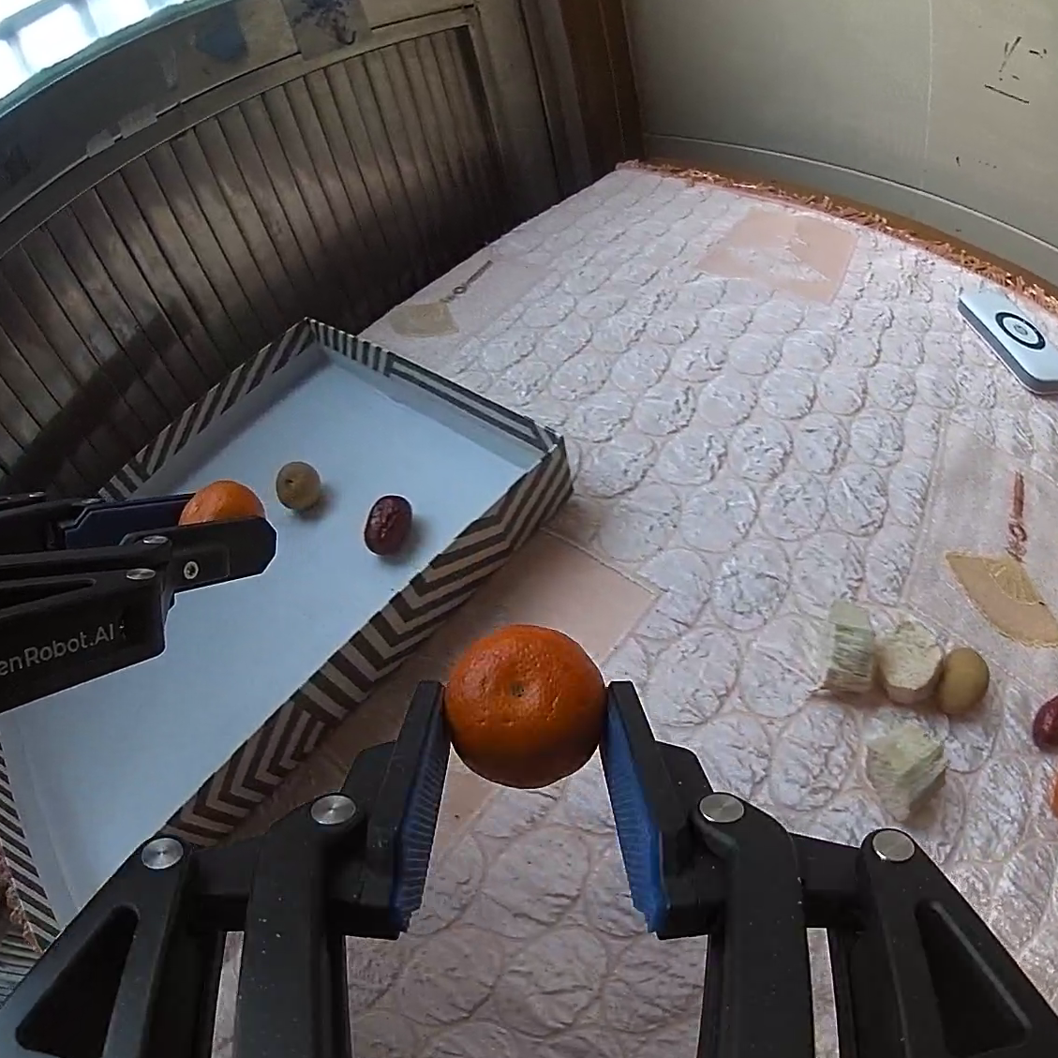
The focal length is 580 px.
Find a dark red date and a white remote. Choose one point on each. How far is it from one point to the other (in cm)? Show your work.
Dark red date: at (392, 515), depth ~ 25.0 cm
White remote: at (979, 308), depth ~ 27.2 cm
Gap in the image plane ~ 40.2 cm
Depth gap = 27.2 - 25.0 = 2.2 cm
Distance = sqrt(gap in the image plane**2 + depth gap**2) = sqrt(40.2**2 + 2.2**2) = 40.3 cm
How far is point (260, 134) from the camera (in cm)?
34.0
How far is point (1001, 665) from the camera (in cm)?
17.3
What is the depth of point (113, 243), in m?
0.30
